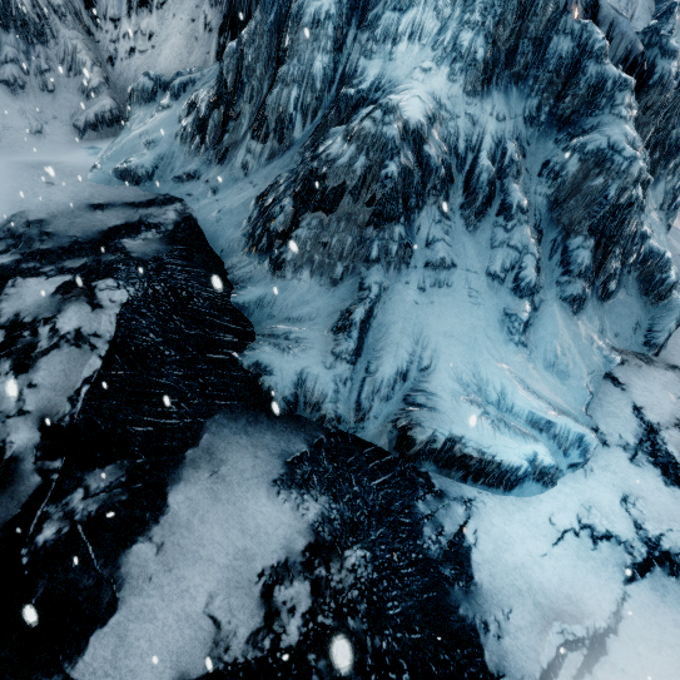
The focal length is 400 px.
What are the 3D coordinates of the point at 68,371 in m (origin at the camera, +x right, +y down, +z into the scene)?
(-3.47, 0.40, 4.90)

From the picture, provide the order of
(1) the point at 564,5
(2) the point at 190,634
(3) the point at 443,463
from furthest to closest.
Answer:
1. (1) the point at 564,5
2. (3) the point at 443,463
3. (2) the point at 190,634

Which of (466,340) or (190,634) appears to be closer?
(190,634)

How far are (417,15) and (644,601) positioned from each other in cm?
988

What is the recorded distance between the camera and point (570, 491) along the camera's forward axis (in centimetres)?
643

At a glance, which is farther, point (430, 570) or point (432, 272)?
point (432, 272)

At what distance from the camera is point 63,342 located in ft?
16.7

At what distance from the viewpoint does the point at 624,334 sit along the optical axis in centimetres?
857

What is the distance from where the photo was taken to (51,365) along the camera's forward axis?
16.2 ft

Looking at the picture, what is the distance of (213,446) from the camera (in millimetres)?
5240

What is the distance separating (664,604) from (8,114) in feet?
51.5

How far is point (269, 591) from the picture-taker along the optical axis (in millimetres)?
4288

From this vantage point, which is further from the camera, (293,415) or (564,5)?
(564,5)

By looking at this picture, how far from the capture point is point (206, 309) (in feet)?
20.6

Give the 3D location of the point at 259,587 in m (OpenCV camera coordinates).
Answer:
(-0.88, 2.67, 4.30)

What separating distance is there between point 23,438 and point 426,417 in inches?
205

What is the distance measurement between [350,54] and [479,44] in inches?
91.7

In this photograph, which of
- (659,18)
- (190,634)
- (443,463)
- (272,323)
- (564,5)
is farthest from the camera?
(659,18)

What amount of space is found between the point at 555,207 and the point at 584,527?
5.52 meters

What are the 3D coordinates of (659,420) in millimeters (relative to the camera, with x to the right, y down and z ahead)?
(5575, 1403, 7432)

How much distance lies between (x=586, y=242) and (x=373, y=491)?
20.1 feet

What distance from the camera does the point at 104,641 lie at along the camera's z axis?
3.89 metres

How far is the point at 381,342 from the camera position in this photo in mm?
6580
